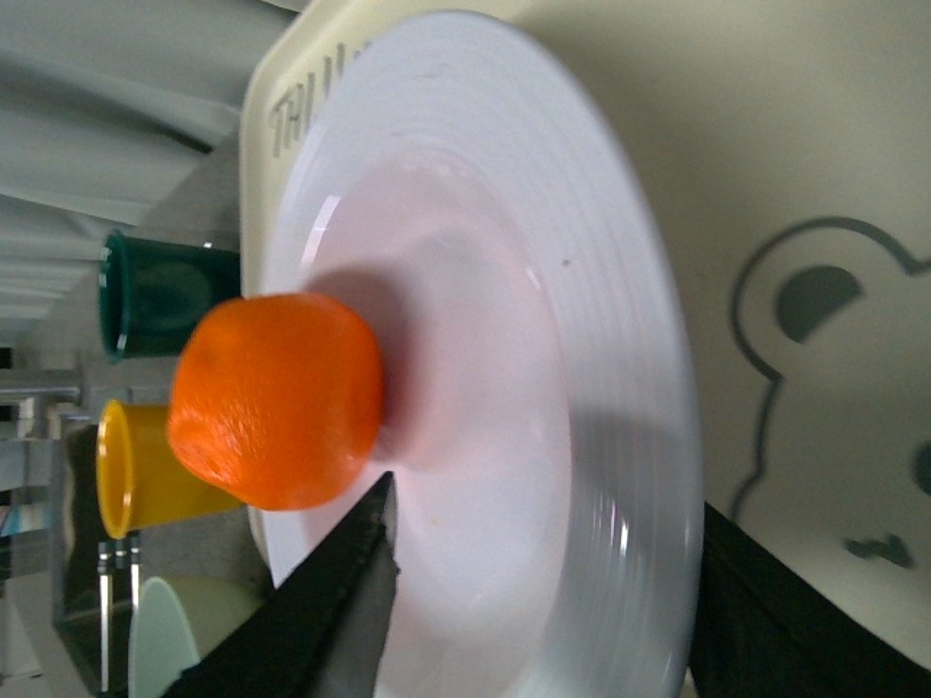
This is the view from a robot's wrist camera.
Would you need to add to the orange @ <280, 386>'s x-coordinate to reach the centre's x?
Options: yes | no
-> yes
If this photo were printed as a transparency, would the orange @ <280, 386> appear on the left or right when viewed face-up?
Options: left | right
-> left
